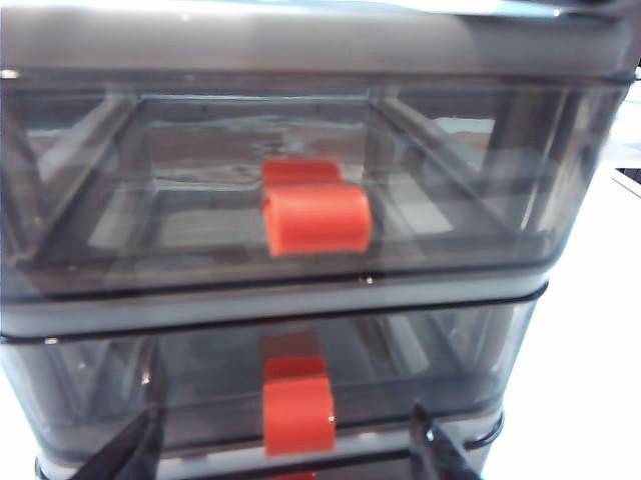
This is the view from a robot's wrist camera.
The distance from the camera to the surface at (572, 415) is 19.6 centimetres.
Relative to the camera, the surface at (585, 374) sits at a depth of 21.8 centimetres.
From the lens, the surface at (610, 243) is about 33.8 centimetres away.
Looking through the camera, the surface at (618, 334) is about 24.5 centimetres away.
